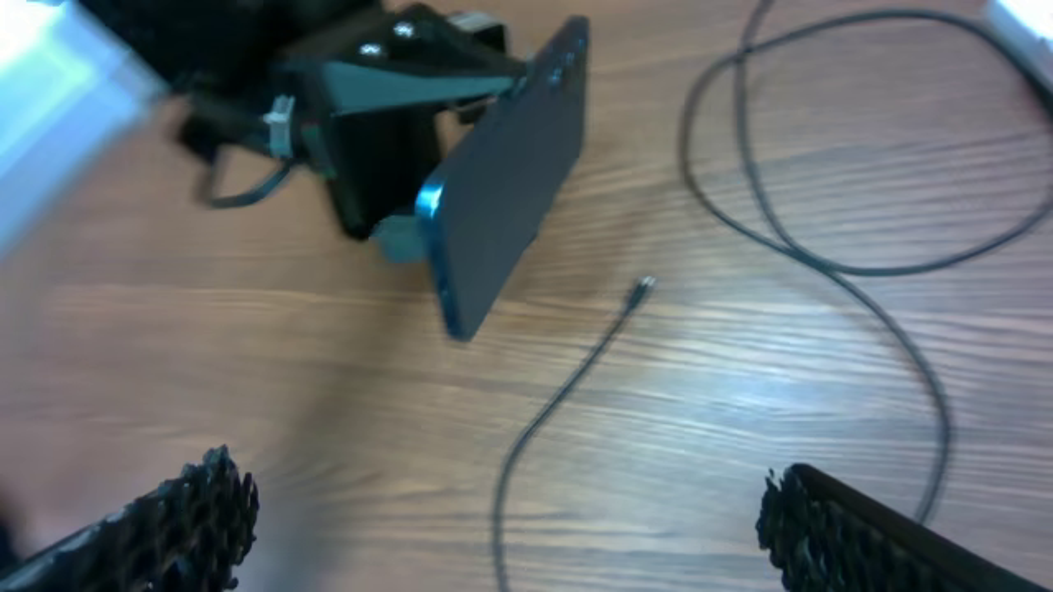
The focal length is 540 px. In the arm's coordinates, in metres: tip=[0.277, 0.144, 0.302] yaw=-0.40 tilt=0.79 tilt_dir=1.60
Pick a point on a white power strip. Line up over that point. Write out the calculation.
White power strip: at (1029, 43)
Where the gripper would land: (694, 457)
Offset right in the image ≈ 0.225 m
Offset up in the image ≈ 0.257 m
Image right, in the arm's axes = (cos(yaw), sin(yaw)) = (cos(-0.40), sin(-0.40)) = (0.921, -0.389)
Image up, in the arm's axes = (-sin(yaw), cos(yaw)) = (0.389, 0.921)
Move = offset right · image right + offset up · image up = 0.225 · (0.921, -0.389) + 0.257 · (0.389, 0.921) = (0.307, 0.149) m
Target = tip + move = (0.277, 0.144) + (0.307, 0.149) = (0.584, 0.293) m
Distance to move = √(0.307² + 0.149²) = 0.341 m
Lined up before moving (within 0.02 m)? 0.341 ≥ 0.02, so no
